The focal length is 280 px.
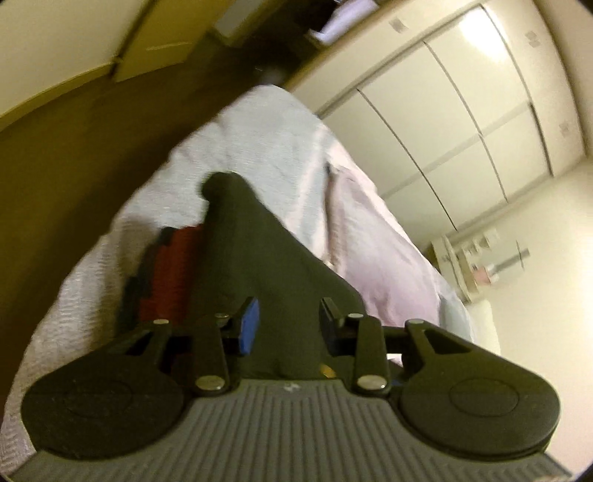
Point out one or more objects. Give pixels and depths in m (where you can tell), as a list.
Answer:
- dresser (453, 269): 1.816 m
- white-blue herringbone cover (251, 141): 0.544 m
- folded red knit (170, 267)
- folded dark grey garment (255, 260)

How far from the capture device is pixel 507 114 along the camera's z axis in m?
1.36

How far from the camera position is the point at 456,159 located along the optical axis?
1660 mm

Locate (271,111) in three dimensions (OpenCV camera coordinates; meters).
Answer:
(-0.054, -0.329, 0.658)

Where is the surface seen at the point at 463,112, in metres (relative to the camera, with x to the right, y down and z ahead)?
(1.113, -0.830, 1.428)

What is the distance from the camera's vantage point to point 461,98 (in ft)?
4.52

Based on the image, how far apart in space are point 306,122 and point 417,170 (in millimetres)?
1264

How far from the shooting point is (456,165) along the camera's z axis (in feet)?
5.56

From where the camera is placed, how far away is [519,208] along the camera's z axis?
1766 mm

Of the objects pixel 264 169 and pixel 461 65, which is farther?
pixel 461 65

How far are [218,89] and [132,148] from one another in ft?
2.73

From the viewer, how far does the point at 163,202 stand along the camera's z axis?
0.35 m

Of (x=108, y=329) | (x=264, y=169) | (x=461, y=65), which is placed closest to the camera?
(x=108, y=329)

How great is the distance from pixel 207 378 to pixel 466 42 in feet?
6.43

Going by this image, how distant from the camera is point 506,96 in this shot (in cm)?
128.3

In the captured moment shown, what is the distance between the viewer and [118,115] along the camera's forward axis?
0.90 metres

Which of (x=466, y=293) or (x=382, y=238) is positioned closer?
(x=382, y=238)

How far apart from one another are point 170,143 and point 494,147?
2.06 m
